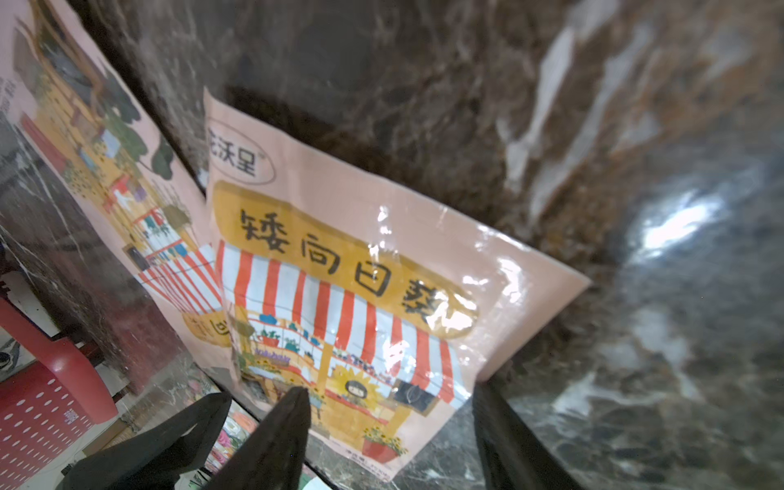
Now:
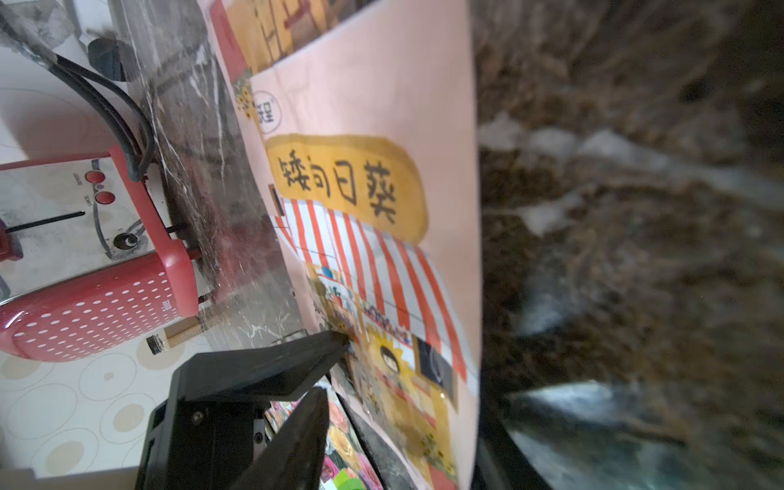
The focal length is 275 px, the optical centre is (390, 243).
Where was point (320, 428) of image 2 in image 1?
on the gripper
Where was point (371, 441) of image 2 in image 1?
hidden
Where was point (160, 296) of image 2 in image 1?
[58, 407]
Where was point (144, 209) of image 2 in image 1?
[13, 323]
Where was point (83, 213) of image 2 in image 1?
out of view
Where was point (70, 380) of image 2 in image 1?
out of view
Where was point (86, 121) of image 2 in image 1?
out of view
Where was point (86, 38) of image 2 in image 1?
out of view
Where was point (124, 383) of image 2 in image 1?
out of view
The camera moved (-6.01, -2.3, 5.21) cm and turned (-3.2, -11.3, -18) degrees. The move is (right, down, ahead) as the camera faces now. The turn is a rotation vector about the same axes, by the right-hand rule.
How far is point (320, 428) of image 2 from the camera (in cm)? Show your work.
Match in image 1: it moves with the camera, so can't triangulate
Depth ~ 8.6 cm
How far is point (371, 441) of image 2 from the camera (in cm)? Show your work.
Match in image 1: hidden, so can't triangulate
Depth ~ 17.4 cm
